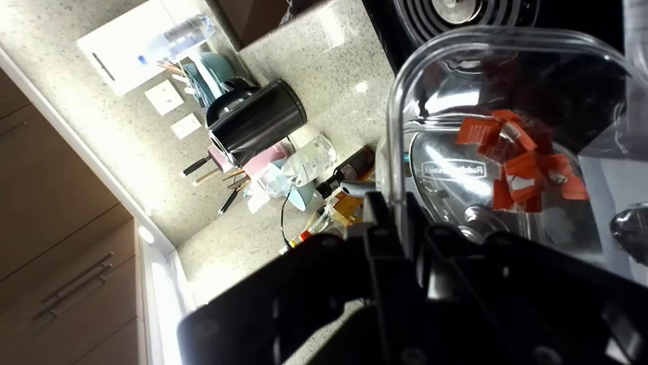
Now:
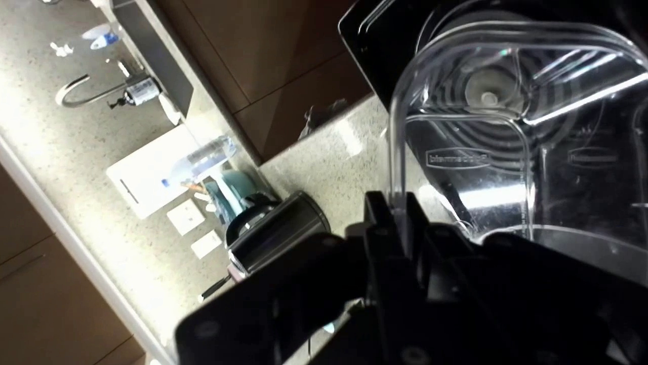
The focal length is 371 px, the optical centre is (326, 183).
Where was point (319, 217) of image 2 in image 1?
[297, 106]
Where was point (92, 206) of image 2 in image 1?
[66, 79]
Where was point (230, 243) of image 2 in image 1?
[210, 124]
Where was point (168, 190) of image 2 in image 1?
[145, 68]
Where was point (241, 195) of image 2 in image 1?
[220, 79]
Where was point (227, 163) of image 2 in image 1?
[205, 45]
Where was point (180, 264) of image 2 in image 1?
[161, 143]
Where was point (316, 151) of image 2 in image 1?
[296, 39]
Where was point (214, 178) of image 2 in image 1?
[192, 60]
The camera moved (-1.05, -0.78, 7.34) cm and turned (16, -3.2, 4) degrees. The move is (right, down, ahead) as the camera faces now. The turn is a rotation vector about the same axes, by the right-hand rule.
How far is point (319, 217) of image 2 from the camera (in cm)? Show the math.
Match in image 1: (297, 106)
Lens distortion: small
With the camera's turn undone = (297, 106) rotated by (-16, 3.2, -4) degrees = (317, 212)
Disparity in y = 212 - 217 = -5 px, too small to triangulate
Depth ≈ 100.6 cm
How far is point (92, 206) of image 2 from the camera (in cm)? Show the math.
Match in image 1: (66, 79)
Lens distortion: small
With the camera's turn undone = (66, 79) rotated by (-16, 3.2, -4) degrees = (100, 203)
Disparity in x = 100 - 92 = 8 px, too small to triangulate
Depth ≈ 148.5 cm
